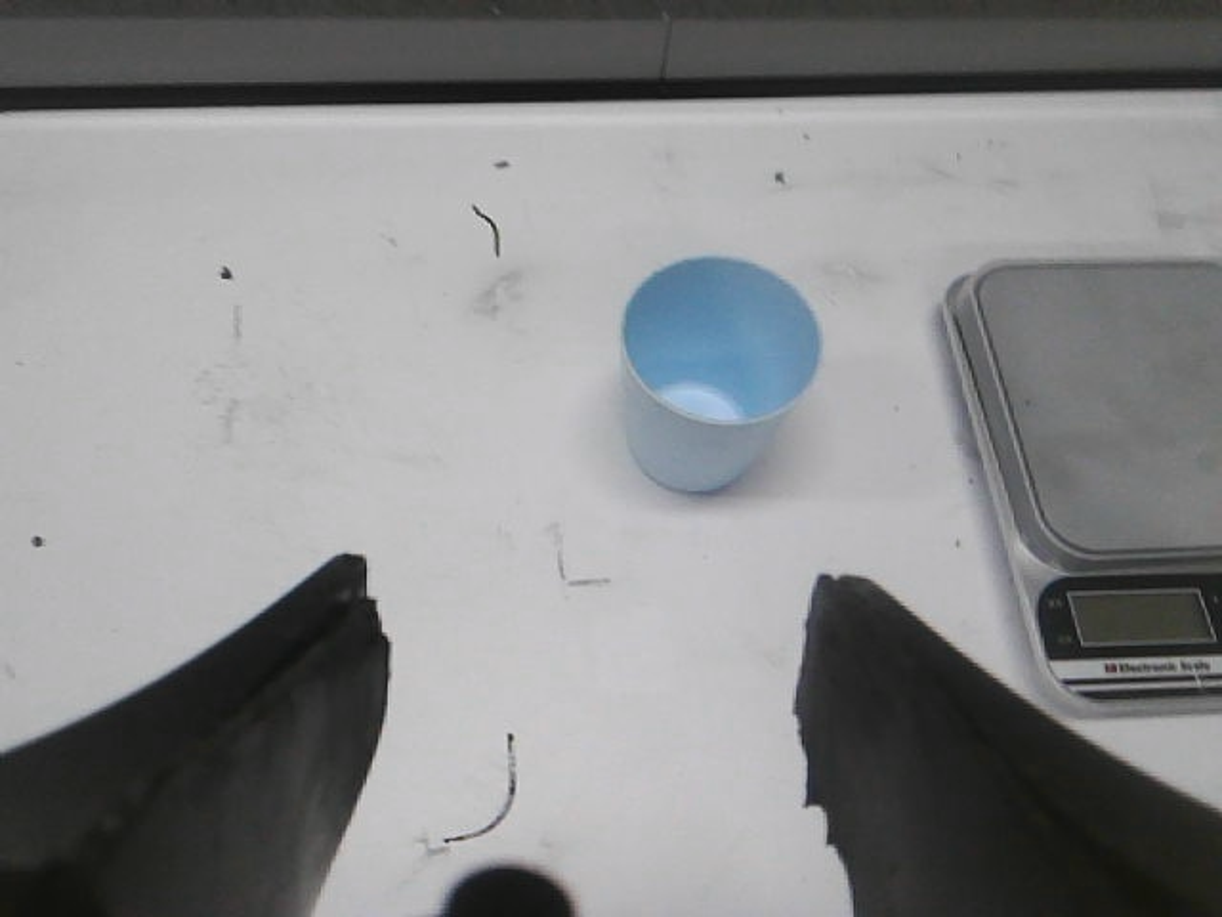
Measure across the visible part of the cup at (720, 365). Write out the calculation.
Actual size ≈ 9.8 cm
Edges: (720, 256), (720, 490)
Size in the image = 490 - 256 = 234 px
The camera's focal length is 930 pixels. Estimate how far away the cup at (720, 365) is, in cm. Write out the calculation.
Depth = focal length × actual size / size in the image = 930 × 9.8 / 234 = 38.9 cm
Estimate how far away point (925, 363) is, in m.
0.443
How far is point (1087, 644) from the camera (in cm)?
35.8
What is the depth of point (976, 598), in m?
0.386
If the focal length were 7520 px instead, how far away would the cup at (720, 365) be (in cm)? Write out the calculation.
Depth = focal length × actual size / size in the image = 7520 × 9.8 / 234 = 314.9 cm
